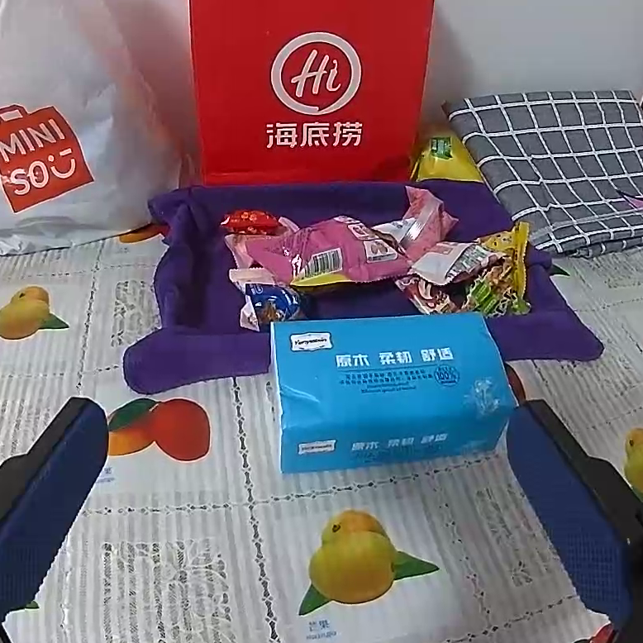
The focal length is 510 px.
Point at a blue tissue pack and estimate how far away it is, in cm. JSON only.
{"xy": [405, 388], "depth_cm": 30.3}
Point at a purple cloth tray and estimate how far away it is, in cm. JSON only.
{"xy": [202, 343], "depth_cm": 35.6}
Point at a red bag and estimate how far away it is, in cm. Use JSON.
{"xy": [308, 40], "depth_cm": 42.5}
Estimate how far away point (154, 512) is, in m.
0.29
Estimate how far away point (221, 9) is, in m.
0.39
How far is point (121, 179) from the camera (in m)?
0.45
